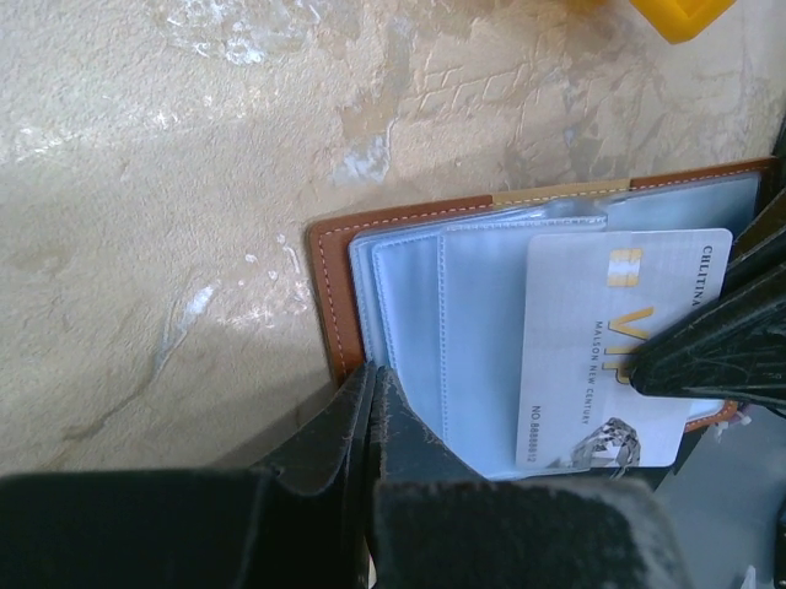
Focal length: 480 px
Question: How far should the hand move laterally to line up with the white credit card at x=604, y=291?
Answer: Right: 0.066 m

Question: What is the lateral distance, with direction, from the gripper tips to the yellow plastic bin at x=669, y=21?
Answer: Right: 0.118 m

